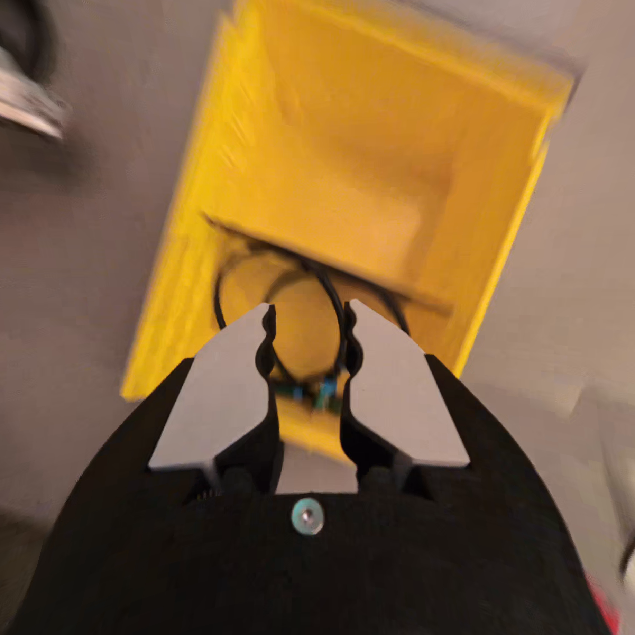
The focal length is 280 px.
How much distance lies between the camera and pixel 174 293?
200mm

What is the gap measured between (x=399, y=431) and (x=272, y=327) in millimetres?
72

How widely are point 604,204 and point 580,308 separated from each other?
10.8 centimetres

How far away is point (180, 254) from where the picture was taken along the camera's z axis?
190 millimetres

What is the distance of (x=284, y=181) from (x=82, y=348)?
0.27 metres

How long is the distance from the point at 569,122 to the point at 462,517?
1.289 feet

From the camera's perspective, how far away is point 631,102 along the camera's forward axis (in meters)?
0.28

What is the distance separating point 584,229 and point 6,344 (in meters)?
0.60

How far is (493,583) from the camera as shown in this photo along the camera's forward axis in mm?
43

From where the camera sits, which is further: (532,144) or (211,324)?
(211,324)

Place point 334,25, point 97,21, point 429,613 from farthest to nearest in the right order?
point 97,21, point 334,25, point 429,613

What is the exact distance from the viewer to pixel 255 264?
0.28m

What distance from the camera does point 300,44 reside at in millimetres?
202

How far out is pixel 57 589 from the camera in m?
0.04

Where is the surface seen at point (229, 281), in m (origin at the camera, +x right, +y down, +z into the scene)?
(-0.089, -0.036, 0.278)

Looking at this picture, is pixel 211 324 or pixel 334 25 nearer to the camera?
pixel 334 25

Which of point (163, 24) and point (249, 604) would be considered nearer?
point (249, 604)

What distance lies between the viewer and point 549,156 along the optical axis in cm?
28.5

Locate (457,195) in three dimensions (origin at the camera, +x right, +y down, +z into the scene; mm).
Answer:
(129, -113, 263)

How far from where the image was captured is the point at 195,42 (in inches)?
10.43

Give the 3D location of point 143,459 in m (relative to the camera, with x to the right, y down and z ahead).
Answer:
(-0.040, 0.032, 0.062)

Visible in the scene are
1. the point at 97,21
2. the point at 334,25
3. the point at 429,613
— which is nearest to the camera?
the point at 429,613

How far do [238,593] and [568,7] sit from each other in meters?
0.48
